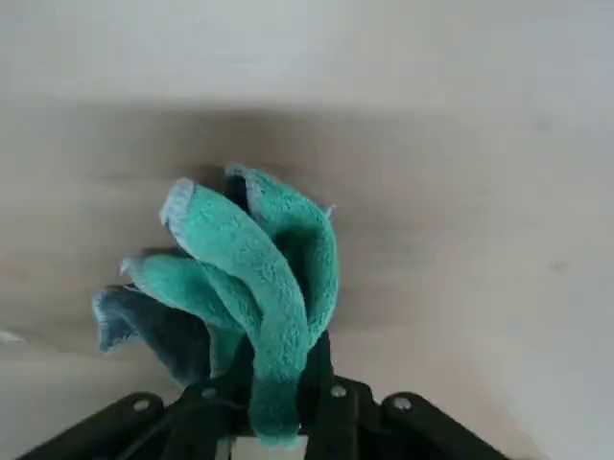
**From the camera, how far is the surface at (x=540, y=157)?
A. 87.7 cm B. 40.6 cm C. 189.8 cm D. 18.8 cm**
D. 18.8 cm

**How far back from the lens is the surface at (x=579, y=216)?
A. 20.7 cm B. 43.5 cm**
A. 20.7 cm

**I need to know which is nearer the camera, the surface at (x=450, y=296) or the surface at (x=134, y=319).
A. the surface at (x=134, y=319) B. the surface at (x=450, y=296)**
A. the surface at (x=134, y=319)

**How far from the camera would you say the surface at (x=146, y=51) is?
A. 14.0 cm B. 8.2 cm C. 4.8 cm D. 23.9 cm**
A. 14.0 cm

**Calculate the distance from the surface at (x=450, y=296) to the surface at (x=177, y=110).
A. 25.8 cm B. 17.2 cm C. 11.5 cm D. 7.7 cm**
B. 17.2 cm

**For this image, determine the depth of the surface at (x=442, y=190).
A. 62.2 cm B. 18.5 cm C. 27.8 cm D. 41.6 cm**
B. 18.5 cm

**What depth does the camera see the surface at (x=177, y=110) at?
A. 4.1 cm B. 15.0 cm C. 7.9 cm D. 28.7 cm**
B. 15.0 cm

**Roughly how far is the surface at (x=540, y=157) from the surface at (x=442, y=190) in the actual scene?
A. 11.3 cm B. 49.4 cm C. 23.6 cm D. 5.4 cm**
D. 5.4 cm

